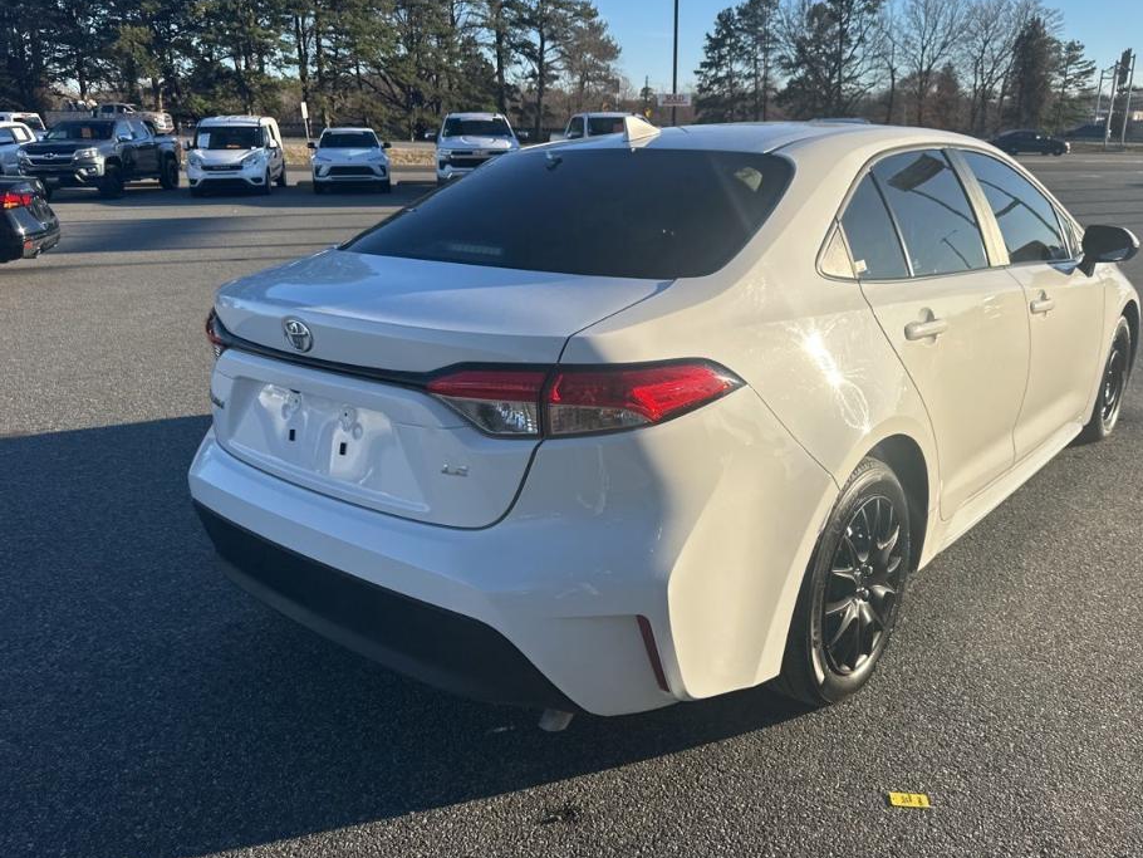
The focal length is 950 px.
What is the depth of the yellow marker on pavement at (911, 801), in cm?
248.7
